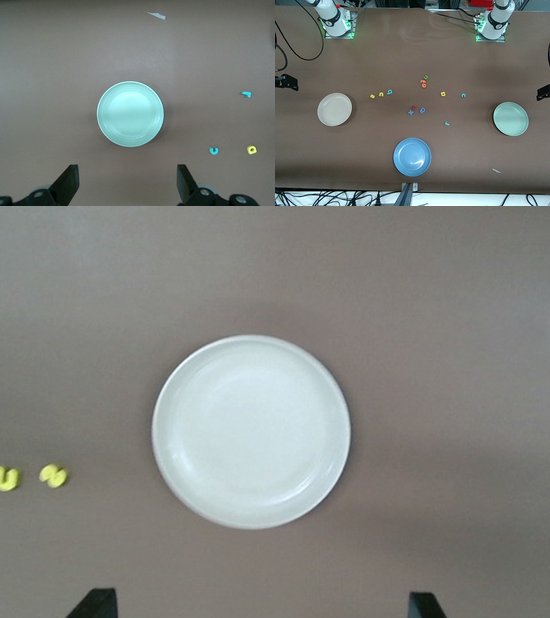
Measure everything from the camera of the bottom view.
gripper approach distance the beige plate at x=249, y=433	36.1 cm
alignment offset from the gripper's centerline to the beige plate at x=249, y=433	3.8 cm left; 0.8 cm up
